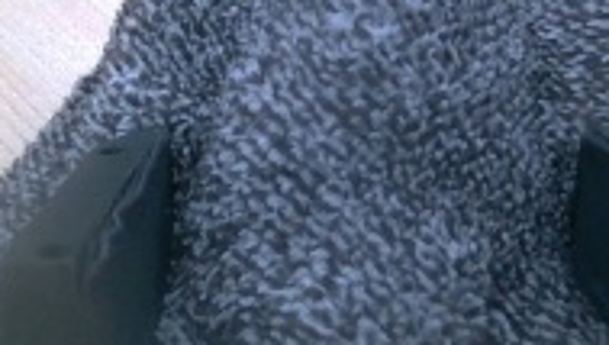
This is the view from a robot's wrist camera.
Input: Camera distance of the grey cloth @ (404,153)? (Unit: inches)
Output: 3.5in.
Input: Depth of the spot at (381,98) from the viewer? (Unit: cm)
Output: 9.2cm.
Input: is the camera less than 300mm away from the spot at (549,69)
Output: Yes.
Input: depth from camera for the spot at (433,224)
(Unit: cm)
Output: 8.7cm.
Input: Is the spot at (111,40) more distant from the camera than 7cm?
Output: Yes.
